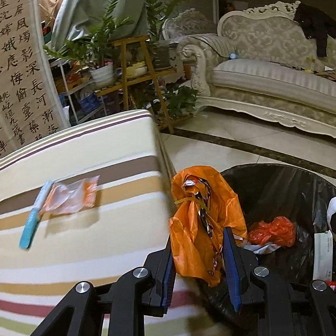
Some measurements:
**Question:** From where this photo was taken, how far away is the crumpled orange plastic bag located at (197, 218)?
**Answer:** Approximately 9.9 cm

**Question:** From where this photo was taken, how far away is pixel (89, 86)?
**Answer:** Approximately 128.7 cm

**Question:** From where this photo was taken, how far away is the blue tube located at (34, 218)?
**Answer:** Approximately 18.2 cm

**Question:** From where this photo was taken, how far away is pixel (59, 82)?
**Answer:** Approximately 108.3 cm

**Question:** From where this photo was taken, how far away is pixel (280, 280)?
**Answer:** Approximately 5.9 cm

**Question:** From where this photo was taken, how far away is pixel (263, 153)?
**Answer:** Approximately 115.2 cm

